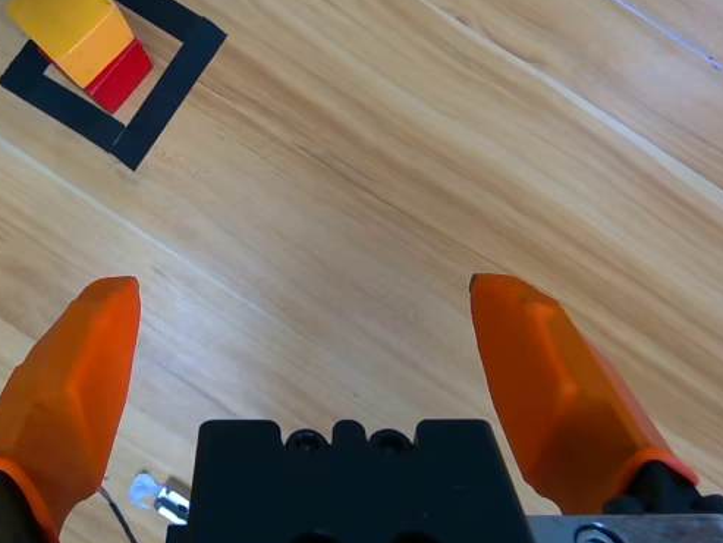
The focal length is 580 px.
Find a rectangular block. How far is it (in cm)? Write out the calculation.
Location: (128, 71)
Edges: (98, 102), (146, 54)
Span in pixels = √((146 - 98)² + (102 - 54)²) = 68 px
Real span ≈ 3.9 cm
Distance = focal length × real span / span in pixels = 580 × 3.9 / 68 = 33.3 cm
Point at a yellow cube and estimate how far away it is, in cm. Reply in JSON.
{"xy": [63, 9], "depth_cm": 27.1}
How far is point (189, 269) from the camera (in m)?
0.350
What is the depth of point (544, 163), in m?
0.354
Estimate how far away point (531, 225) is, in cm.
35.3
